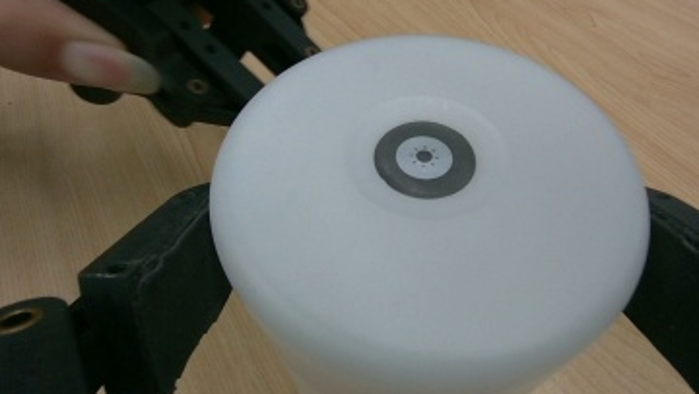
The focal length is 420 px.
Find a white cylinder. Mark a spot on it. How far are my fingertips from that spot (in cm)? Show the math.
Where the fingertips would meet: at (413, 197), depth: about 11.2 cm
White cylinder: at (430, 214), depth: about 6.6 cm
Ahead = object depth - fingertip depth = 6.6 - 11.2 = -4.6 cm
Right of the fingertips: about -0.1 cm
Down from the fingertips: about 0.0 cm
Distance = sqrt(ahead^2 + right^2 + down^2) = sqrt((-4.6)^2 + (-0.1)^2 + 0.0^2) = 4.6 cm
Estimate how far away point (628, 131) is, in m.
0.250
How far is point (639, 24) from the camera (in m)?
0.321
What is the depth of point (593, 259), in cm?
6.1
